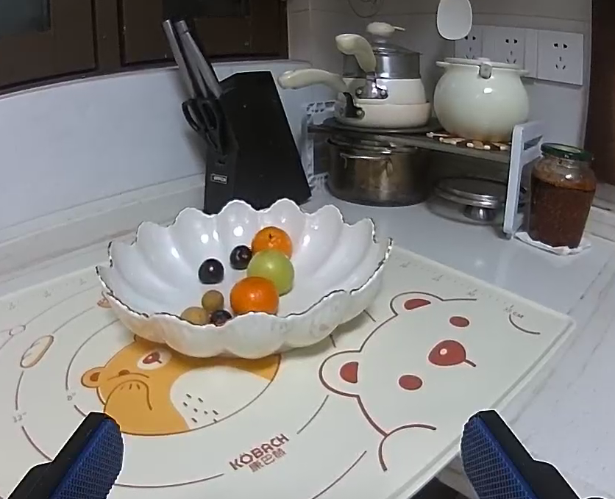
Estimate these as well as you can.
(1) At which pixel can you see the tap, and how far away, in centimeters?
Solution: Not in frame
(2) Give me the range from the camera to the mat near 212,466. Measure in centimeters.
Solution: 27.1 cm
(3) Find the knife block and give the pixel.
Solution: 256,142
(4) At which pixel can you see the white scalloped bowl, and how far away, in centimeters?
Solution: 344,253, 50.4 cm
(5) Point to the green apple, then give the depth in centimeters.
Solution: 271,270, 45.2 cm
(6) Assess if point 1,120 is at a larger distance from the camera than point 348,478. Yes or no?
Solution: Yes
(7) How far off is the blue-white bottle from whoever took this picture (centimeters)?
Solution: Not in this picture
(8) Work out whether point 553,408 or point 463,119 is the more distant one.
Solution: Point 463,119
